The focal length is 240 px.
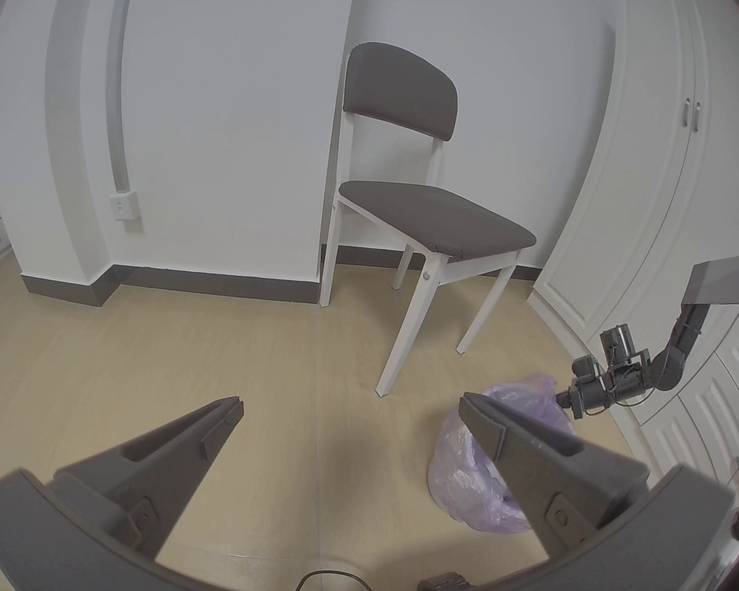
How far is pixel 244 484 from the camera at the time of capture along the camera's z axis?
1.184 feet

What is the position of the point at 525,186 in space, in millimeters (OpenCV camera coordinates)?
(755, -507, 978)

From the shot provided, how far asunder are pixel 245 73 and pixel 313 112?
0.201m

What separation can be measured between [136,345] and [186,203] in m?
0.443

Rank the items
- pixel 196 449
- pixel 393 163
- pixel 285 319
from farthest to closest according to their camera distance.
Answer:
pixel 393 163, pixel 285 319, pixel 196 449

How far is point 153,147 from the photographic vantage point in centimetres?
42.5

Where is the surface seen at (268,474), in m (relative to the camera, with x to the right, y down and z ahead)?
(-0.193, 0.363, 0.390)

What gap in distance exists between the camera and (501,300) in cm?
111.6

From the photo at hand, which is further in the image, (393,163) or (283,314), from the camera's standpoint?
(393,163)

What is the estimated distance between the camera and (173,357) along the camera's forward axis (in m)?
0.519

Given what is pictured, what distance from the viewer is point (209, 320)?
0.650 meters

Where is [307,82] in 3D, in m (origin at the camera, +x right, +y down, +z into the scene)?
(-0.136, -0.503, 0.429)

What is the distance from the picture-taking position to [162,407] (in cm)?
41.3

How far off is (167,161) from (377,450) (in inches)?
36.01

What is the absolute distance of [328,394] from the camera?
573mm

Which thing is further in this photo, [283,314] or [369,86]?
[283,314]

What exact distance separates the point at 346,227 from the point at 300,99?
1.827 ft

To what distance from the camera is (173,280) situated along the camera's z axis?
0.674 meters

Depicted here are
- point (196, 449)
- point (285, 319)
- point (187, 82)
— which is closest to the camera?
point (196, 449)

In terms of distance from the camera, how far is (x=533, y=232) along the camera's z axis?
1.153 meters

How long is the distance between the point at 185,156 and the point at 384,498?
0.945 m

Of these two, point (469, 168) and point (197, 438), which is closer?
point (197, 438)

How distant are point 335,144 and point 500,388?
2.142 feet
